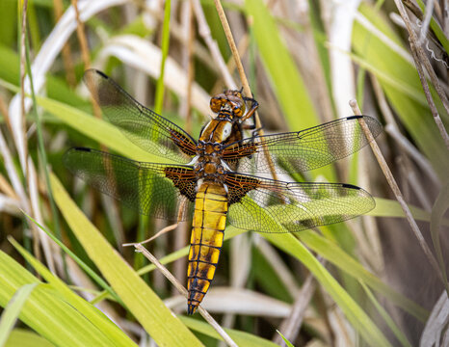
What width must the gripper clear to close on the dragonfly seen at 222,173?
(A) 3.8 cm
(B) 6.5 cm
B
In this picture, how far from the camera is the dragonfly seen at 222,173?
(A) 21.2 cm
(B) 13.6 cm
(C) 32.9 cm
B
